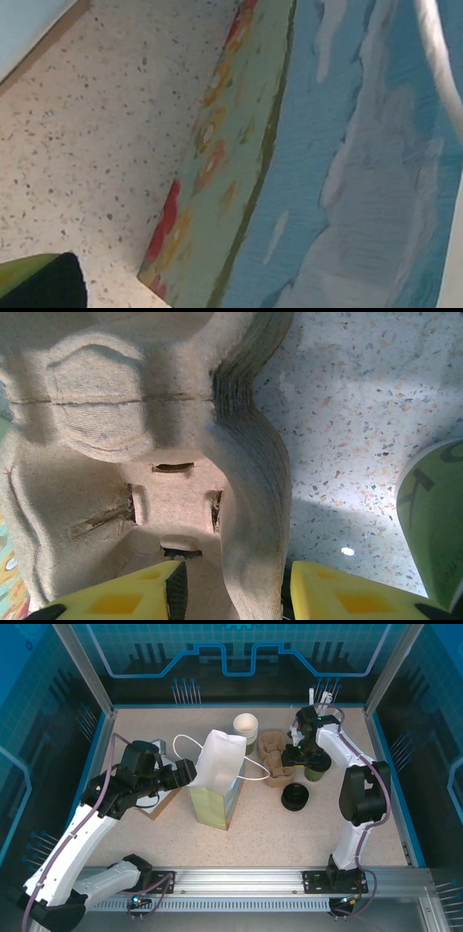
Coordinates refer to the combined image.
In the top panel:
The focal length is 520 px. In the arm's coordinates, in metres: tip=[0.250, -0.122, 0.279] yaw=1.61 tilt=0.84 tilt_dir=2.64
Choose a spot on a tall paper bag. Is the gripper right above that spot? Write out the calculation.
Tall paper bag: pixel (373, 173)
Going straight down, the gripper lands at: (104, 225)
Error right in the picture ≈ 0.041 m
Error up in the picture ≈ 0.022 m
Picture right, in the arm's axes = (cos(yaw), sin(yaw)) = (cos(1.61), sin(1.61)) = (-0.039, 0.999)
Picture up, in the arm's axes = (-sin(yaw), cos(yaw)) = (-0.999, -0.039)
Move = error right × picture right + error up × picture up = 0.041 × (-0.039, 0.999) + 0.022 × (-0.999, -0.039) = (-0.024, 0.040) m
Target = tip + move = (0.250, -0.122) + (-0.024, 0.040) = (0.226, -0.082) m
Length of the move = √((-0.024)² + 0.040²) = 0.047 m
Lined up (within 0.02 m)? 0.047 ≥ 0.02, so no
